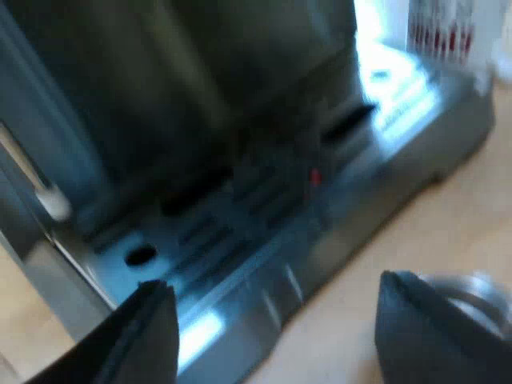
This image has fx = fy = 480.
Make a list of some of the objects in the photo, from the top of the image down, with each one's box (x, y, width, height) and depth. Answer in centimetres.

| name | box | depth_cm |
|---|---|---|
| white container | [407, 0, 102, 70] | 39.8 |
| black metal coffee machine | [0, 0, 494, 383] | 32.9 |

